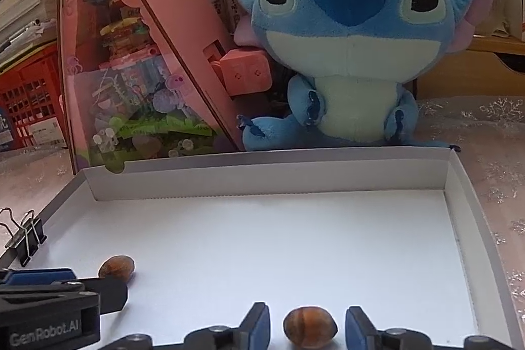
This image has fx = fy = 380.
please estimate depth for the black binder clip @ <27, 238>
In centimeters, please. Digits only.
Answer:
21.3
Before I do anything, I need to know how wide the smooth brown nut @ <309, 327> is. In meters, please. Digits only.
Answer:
0.024
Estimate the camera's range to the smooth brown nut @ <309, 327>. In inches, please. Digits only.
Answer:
6.2
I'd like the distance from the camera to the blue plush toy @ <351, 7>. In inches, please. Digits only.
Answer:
8.0
